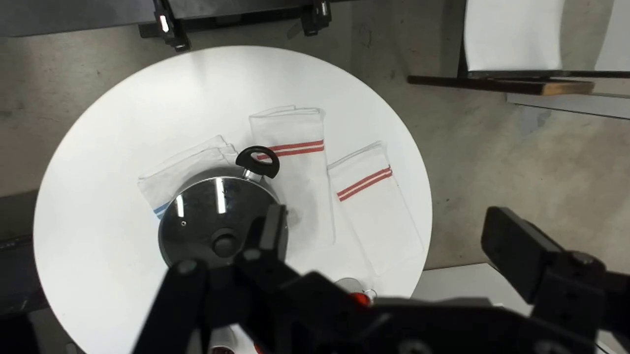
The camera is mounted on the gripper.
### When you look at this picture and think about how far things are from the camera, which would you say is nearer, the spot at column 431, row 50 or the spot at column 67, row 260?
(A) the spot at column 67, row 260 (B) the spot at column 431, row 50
(A) the spot at column 67, row 260

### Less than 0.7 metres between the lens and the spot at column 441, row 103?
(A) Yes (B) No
(B) No

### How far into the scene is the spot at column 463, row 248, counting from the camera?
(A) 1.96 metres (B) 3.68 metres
(A) 1.96 metres

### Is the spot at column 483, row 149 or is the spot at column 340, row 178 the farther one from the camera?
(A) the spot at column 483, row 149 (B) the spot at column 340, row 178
(A) the spot at column 483, row 149

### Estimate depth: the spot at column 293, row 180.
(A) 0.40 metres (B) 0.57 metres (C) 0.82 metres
(C) 0.82 metres

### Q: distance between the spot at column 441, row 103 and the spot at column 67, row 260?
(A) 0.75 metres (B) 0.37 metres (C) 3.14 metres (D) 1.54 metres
(D) 1.54 metres

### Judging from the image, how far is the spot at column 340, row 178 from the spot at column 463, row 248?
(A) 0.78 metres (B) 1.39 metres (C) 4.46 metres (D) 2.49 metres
(B) 1.39 metres

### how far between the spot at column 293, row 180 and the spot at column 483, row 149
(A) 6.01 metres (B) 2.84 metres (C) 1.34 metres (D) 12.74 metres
(C) 1.34 metres

